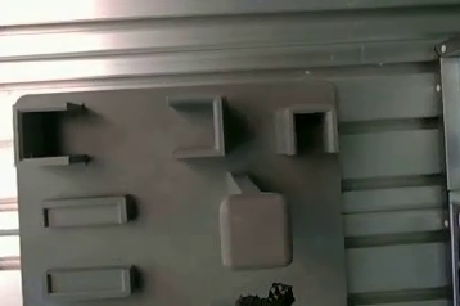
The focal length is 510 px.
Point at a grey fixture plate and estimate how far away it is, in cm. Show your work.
Pixel: (123, 170)
Edges: (21, 246), (342, 228)
Span in pixels = √((342 − 21)² + (246 − 228)²) = 322 px
True span ≈ 21.6 cm
Depth = focal length × true span ÷ span in pixels = 510 × 21.6 ÷ 322 = 34.2 cm
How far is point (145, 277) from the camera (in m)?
0.340
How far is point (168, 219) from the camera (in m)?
0.341
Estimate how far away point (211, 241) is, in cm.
34.2
